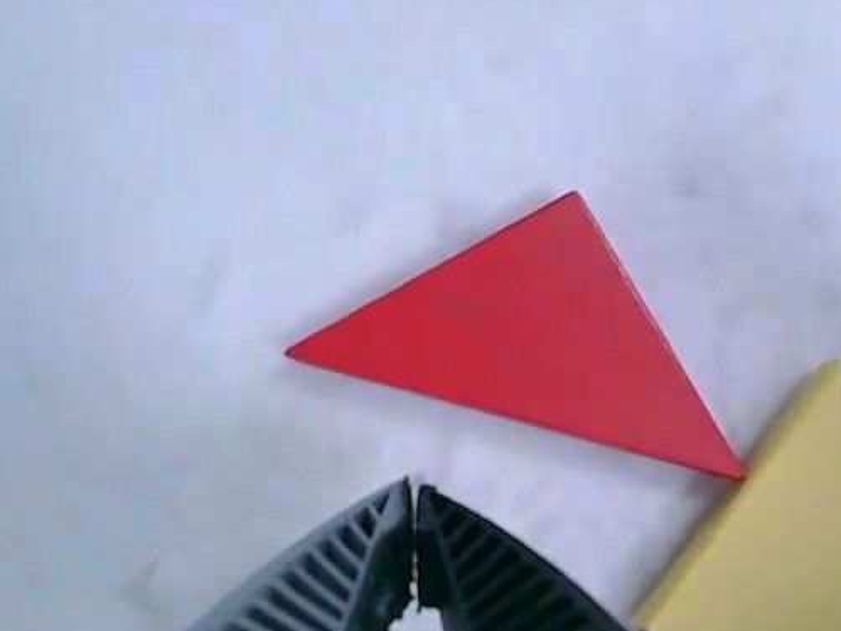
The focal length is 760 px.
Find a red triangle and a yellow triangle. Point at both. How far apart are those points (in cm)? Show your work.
Red triangle: at (524, 348), depth ≈ 15.3 cm
Yellow triangle: at (794, 628), depth ≈ 14.8 cm
Offset in the image plane ≈ 7.5 cm
Depth offset = 15.3 − 14.8 = 0.5 cm
Total distance = √(offset in the image plane² + depth offset²) = √(7.5² + 0.5²) = 7.5 cm
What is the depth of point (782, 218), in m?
0.165
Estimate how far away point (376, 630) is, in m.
0.103
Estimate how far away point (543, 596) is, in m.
0.101
